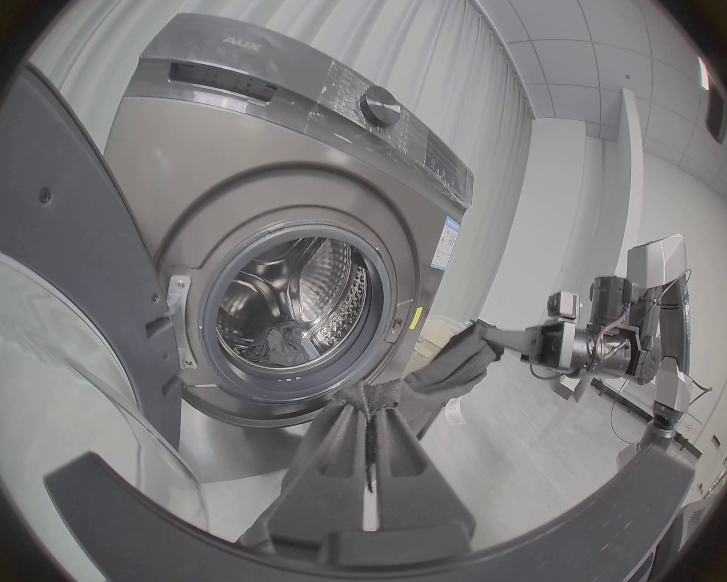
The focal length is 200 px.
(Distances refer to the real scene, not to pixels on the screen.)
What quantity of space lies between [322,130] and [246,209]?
12.8 cm

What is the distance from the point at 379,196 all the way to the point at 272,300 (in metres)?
0.422

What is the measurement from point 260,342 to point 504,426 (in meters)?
1.148

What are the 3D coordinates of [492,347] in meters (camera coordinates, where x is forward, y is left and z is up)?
(0.209, -0.151, -0.067)

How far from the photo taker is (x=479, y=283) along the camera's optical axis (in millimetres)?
1979

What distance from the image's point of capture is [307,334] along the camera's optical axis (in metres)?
0.622

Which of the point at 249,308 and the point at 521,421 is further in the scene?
the point at 521,421

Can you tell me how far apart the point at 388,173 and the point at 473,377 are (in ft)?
0.961

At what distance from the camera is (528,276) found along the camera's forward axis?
6.273ft

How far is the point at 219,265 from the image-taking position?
205mm

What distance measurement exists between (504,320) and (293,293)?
96.14 inches

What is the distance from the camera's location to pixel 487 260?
1.882 metres

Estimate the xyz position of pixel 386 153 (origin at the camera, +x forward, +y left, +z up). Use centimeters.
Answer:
(25.4, -3.3, 19.6)

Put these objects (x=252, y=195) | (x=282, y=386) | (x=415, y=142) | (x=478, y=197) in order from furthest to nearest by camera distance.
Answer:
(x=478, y=197) > (x=282, y=386) > (x=415, y=142) > (x=252, y=195)

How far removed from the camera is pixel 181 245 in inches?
6.92

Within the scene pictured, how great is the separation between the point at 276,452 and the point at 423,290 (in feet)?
1.662

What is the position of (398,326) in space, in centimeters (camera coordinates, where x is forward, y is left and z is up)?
(44.0, -7.7, -7.8)

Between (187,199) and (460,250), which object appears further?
(460,250)

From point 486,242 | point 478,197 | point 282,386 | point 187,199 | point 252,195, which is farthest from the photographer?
point 486,242

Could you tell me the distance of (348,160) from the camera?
23.3 centimetres

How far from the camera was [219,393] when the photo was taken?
26.1 centimetres

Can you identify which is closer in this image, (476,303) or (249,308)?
(249,308)

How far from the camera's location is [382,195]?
285mm
